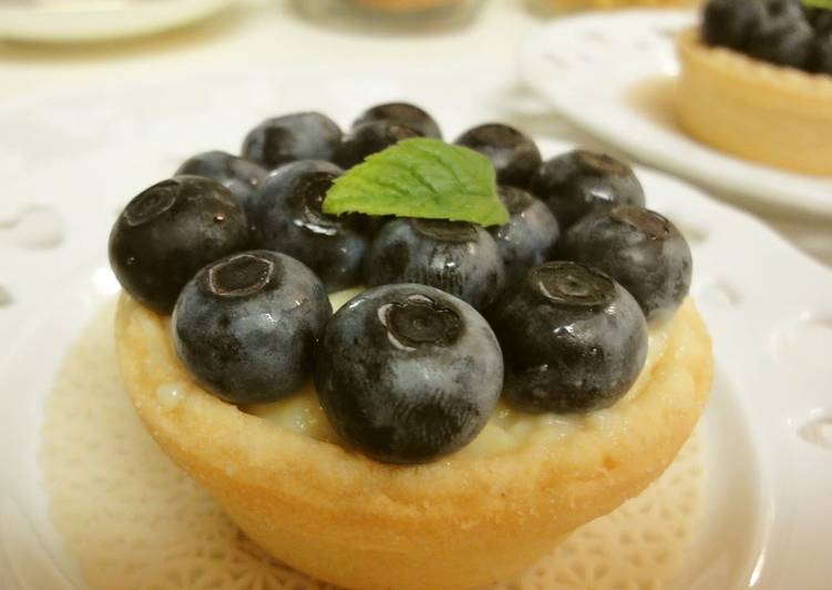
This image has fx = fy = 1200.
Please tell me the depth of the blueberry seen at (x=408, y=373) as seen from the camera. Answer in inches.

4.7 inches

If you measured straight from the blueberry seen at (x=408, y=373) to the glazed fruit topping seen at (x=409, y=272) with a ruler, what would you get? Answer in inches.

0.7 inches

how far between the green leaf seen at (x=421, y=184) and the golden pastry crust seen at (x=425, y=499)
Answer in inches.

1.5 inches

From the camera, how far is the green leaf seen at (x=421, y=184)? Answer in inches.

5.5 inches

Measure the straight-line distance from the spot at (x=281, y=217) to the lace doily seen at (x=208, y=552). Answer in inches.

1.6 inches

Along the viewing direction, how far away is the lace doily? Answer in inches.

5.7 inches

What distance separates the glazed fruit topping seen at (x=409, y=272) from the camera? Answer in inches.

5.2 inches

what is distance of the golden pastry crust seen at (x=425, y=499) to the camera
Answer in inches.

5.0 inches

